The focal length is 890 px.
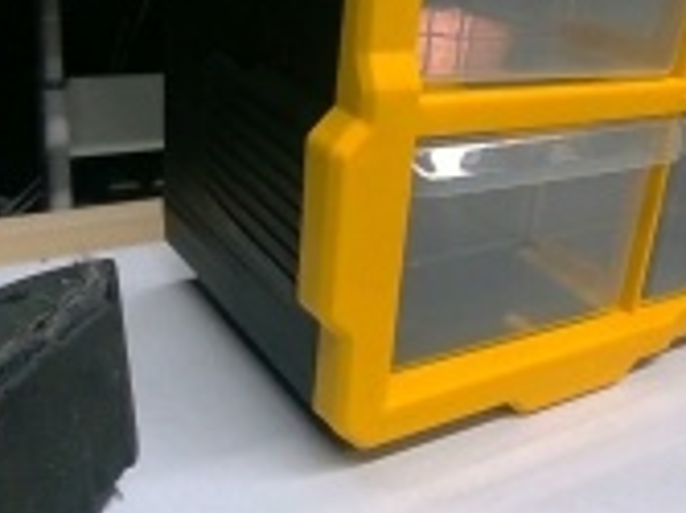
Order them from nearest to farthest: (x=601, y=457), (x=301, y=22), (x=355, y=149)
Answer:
(x=355, y=149) < (x=301, y=22) < (x=601, y=457)

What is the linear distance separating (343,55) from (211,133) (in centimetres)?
10.5

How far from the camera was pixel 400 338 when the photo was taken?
0.293 metres

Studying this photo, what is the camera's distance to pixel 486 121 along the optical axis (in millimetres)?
259

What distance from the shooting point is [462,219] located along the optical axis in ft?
0.938

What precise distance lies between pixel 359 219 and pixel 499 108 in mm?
55

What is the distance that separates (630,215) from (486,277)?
0.066 m

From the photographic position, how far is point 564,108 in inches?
10.80

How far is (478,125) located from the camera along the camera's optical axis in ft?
0.847

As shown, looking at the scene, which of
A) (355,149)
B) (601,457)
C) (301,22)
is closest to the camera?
(355,149)

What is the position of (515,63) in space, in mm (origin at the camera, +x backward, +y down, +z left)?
(-267, -59, -53)

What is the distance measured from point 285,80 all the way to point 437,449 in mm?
131

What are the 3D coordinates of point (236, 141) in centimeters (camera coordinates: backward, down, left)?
(-31.5, -4.0, 3.5)

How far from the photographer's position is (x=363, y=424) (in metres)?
0.279

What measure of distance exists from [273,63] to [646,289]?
17.4cm

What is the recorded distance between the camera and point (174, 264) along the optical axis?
40.7 cm

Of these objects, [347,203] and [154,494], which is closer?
[347,203]

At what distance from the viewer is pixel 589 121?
28.2 centimetres

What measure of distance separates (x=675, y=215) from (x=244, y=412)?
179 mm

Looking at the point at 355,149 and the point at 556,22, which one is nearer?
the point at 355,149

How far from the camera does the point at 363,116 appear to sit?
237 millimetres

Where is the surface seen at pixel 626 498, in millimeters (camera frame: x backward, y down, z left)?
(-281, 79, -92)

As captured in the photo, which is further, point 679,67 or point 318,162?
point 679,67
